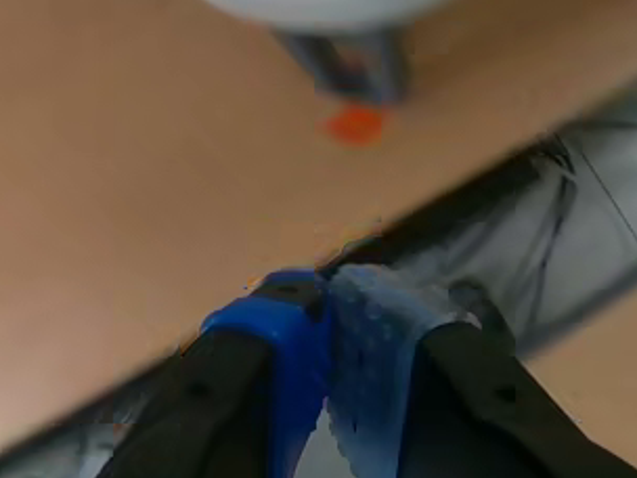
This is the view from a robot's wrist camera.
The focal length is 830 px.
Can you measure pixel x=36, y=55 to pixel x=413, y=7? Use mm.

That's roughly 289 mm.

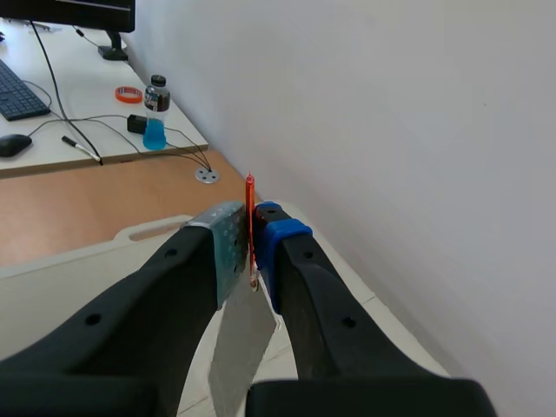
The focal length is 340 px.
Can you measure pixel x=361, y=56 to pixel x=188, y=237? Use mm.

That's roughly 676 mm.

